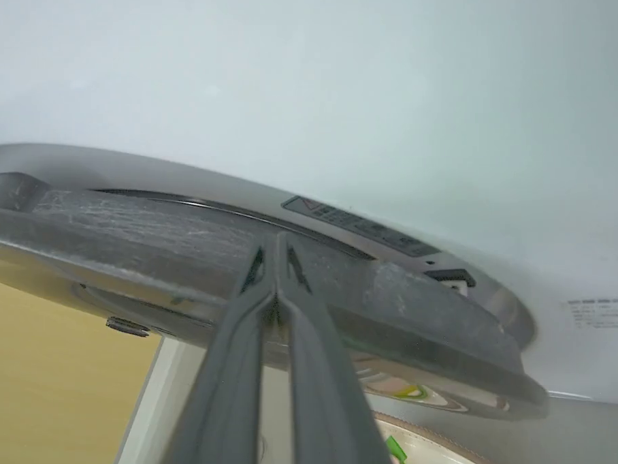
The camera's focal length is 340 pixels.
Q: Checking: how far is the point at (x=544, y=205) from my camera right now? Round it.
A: Around 10 cm.
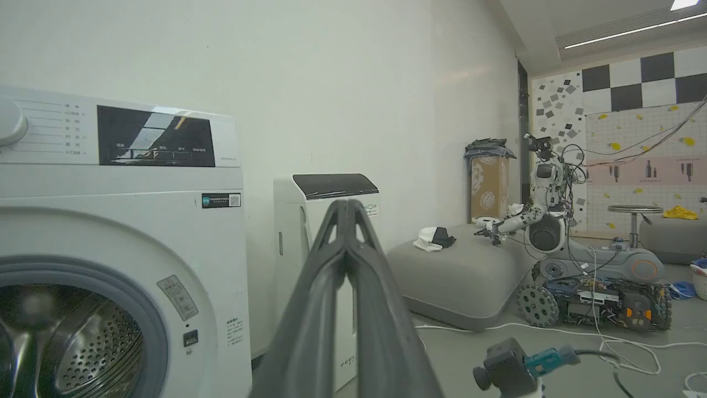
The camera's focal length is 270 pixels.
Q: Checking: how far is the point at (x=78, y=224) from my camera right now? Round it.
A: Around 34 cm.
